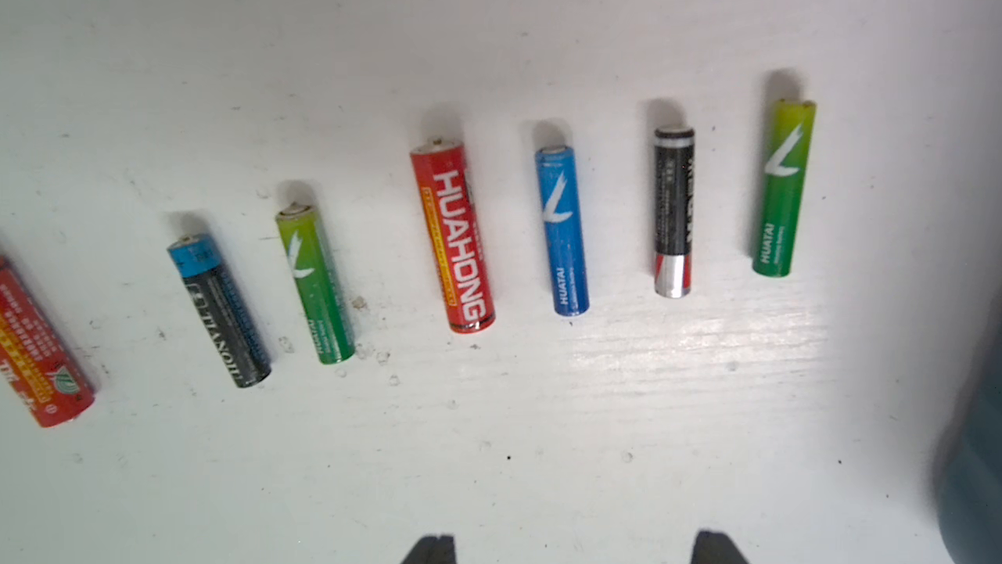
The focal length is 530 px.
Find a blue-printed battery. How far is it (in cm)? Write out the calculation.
Location: (556, 159)
Opposite edges: (553, 146), (571, 316)
Size in pixels = sqrt((571 - 553)**2 + (316 - 146)**2) = 171 px
Physical size ~ 4.4 cm
Distance from the camera = focal length * physical size / size in pixels = 530 * 4.4 / 171 = 13.6 cm
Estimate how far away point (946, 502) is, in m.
0.173
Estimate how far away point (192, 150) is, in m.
0.138
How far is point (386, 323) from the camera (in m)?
0.158
